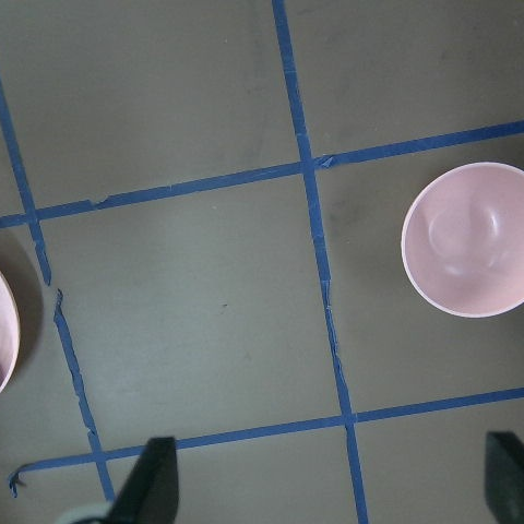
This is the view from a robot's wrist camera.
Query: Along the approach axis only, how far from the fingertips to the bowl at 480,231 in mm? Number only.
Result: 277
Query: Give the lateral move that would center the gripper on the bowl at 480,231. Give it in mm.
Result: 147 right
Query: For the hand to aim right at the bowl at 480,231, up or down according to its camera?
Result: up
